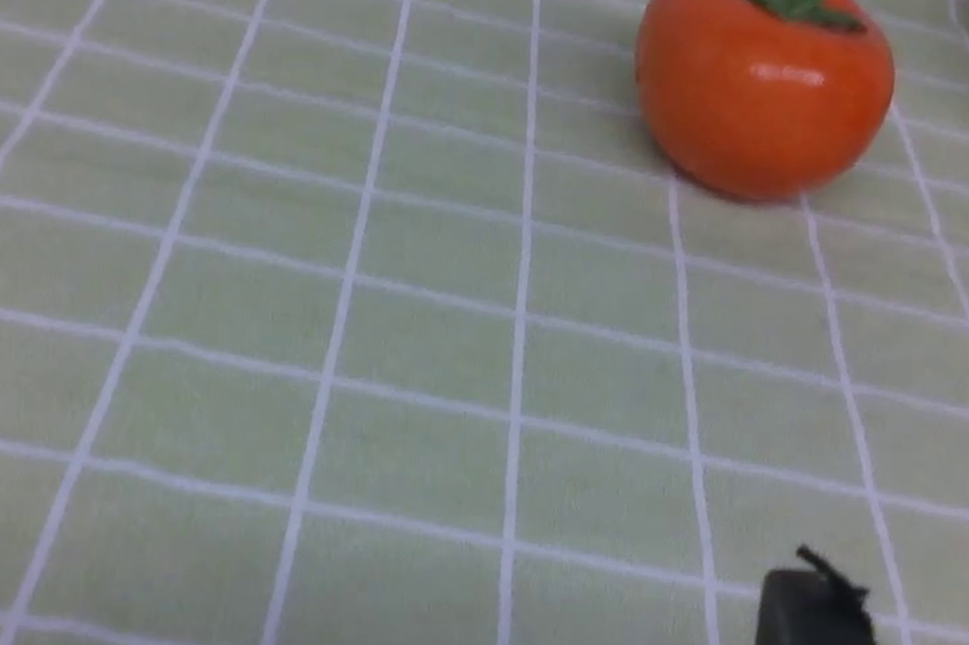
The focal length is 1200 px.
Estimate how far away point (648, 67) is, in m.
0.372
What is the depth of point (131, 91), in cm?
35.5
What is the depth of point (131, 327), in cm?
28.8
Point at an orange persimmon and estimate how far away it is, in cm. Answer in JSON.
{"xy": [762, 50], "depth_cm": 35.3}
